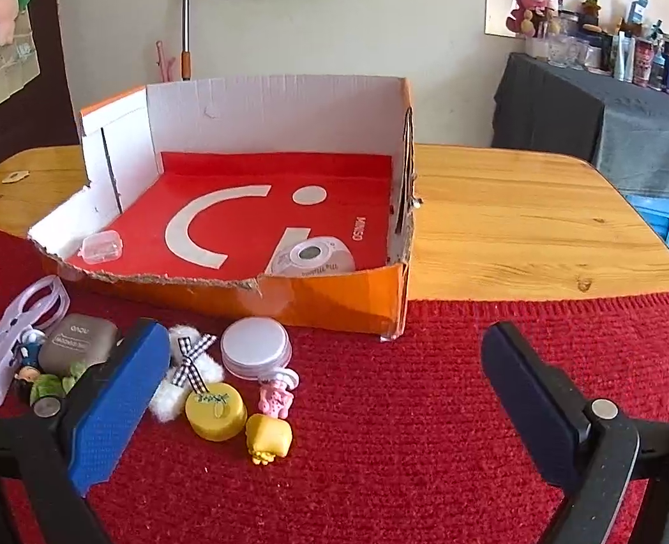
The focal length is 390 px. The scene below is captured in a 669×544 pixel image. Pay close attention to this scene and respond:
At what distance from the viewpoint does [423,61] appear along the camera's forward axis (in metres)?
1.18

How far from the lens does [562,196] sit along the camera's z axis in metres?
0.38

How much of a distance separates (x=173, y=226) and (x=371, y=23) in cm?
114.0

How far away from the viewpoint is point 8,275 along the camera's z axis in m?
0.27

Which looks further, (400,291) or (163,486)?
(400,291)

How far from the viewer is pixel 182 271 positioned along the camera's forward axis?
0.28m

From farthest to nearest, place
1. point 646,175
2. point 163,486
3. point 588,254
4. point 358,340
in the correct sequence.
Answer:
point 646,175 → point 588,254 → point 358,340 → point 163,486

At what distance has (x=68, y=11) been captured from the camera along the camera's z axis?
1121mm

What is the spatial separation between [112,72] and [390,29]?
113.5 cm

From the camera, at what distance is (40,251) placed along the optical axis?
228 millimetres

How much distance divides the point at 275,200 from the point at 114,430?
31.0cm

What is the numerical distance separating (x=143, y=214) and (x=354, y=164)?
8.40 inches

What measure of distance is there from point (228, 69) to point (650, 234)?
1.38 meters

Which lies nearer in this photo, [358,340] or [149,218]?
[358,340]

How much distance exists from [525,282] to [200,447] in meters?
0.24

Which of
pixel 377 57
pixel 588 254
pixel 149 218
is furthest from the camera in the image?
pixel 377 57

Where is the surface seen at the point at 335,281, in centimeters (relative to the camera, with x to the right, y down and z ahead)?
(0.0, 0.5, 19.5)

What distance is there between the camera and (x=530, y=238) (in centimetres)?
31.7

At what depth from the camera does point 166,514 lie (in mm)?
144

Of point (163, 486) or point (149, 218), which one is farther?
point (149, 218)

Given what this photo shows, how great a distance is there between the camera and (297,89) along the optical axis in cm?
34.8

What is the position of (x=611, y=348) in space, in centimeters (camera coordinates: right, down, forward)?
(17.9, 5.7, 20.8)

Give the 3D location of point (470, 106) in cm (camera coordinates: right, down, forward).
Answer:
(48.9, -57.3, 125.4)
